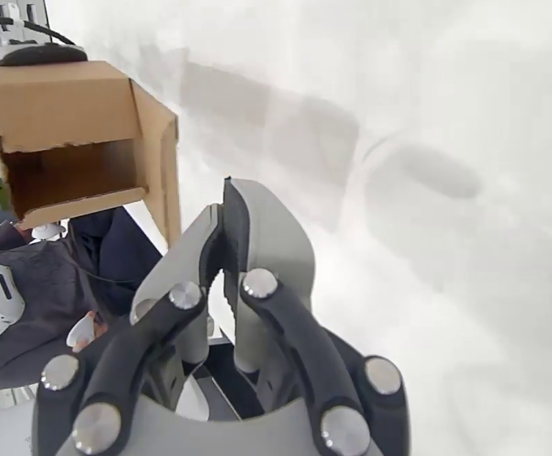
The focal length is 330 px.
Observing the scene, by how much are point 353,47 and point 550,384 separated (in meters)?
0.179

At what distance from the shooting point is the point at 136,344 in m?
0.068

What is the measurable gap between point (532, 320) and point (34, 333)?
39.97 inches

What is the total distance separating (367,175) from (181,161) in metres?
0.223

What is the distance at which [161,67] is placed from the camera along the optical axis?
29.6 centimetres

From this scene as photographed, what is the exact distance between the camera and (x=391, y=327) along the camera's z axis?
0.702 ft

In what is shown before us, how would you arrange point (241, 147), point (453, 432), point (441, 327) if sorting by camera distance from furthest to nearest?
point (241, 147), point (453, 432), point (441, 327)

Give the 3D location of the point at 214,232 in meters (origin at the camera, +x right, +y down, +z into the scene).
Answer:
(-0.021, 0.001, 0.109)

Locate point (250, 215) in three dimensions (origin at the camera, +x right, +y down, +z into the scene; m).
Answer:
(-0.008, -0.004, 0.100)

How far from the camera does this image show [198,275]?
0.093 m

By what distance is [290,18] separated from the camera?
0.575 feet

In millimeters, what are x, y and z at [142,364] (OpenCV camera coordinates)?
(-27, 28, 65)

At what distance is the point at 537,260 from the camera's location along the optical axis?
0.140 m

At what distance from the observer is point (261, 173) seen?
24.8 cm

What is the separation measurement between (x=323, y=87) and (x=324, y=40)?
2.4cm

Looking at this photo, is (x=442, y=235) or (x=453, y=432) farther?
(x=453, y=432)

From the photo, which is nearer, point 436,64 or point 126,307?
point 436,64

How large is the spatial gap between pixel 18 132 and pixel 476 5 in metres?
0.220

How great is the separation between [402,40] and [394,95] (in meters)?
0.023

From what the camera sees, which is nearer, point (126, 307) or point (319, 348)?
point (319, 348)

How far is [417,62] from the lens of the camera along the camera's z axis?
0.141 meters

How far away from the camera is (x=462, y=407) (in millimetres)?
196

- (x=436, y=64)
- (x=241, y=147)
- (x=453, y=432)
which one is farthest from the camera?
(x=241, y=147)
